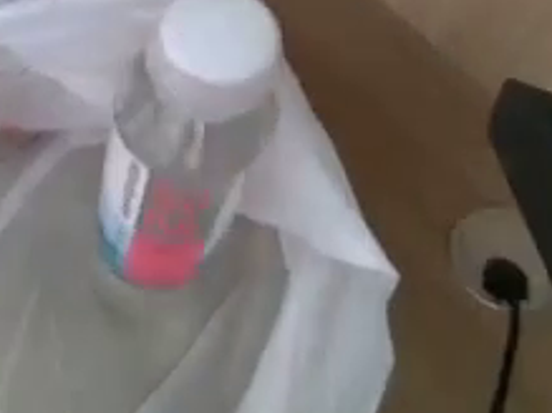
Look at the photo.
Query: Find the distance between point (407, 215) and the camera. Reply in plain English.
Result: The distance from the camera to point (407, 215) is 46.3 centimetres.
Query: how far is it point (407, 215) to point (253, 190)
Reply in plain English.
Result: The actual distance between point (407, 215) and point (253, 190) is close to 14.7 centimetres.
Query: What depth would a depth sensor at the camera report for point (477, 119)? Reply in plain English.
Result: From the viewpoint of this photo, point (477, 119) is 48.9 centimetres away.
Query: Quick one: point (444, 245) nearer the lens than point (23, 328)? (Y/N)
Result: N
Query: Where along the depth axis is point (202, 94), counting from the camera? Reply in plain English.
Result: From where the picture was taken, point (202, 94) is about 27.6 centimetres away.
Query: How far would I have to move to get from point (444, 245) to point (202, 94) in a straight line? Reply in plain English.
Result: The Euclidean distance from point (444, 245) to point (202, 94) measures 22.6 centimetres.
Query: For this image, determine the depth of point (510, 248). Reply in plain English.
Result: From the viewpoint of this photo, point (510, 248) is 47.4 centimetres away.
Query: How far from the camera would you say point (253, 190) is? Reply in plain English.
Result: Point (253, 190) appears at a camera distance of 33.9 centimetres.
